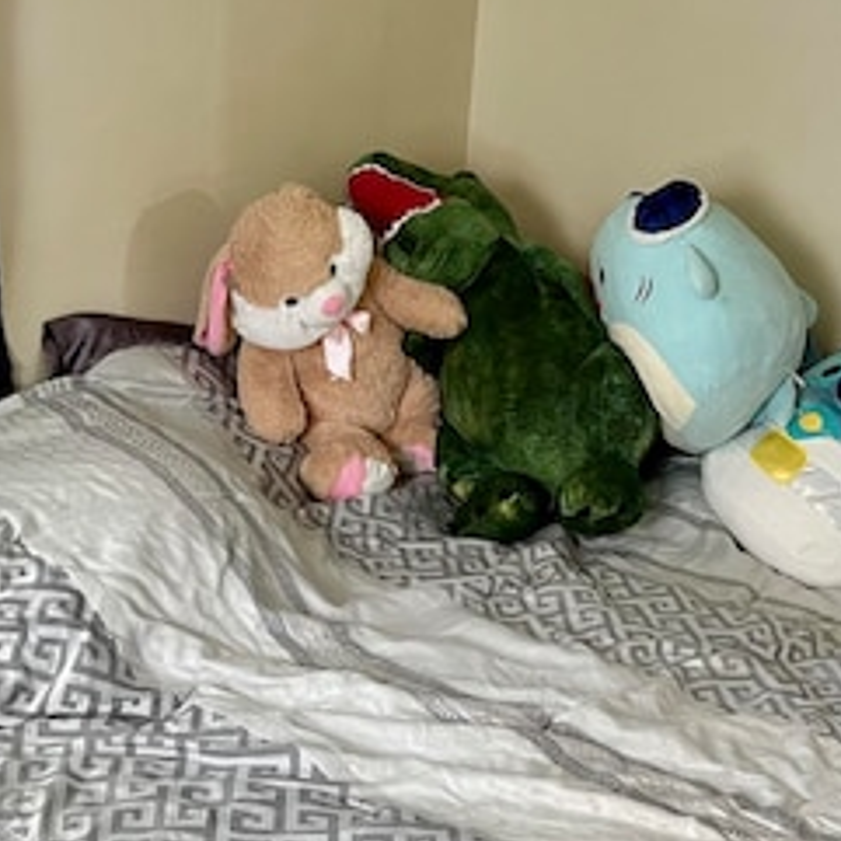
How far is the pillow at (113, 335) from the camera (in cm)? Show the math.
Opposite edges: (40, 365), (191, 325)
Physical span ≈ 23.8 cm
Apparent span = sqrt((191 - 40)^2 + (365 - 325)^2) = 156 px
Focal length ≈ 1710 px
Depth = focal length * physical span / apparent span = 1710 * 23.8 / 156 = 260.9 cm
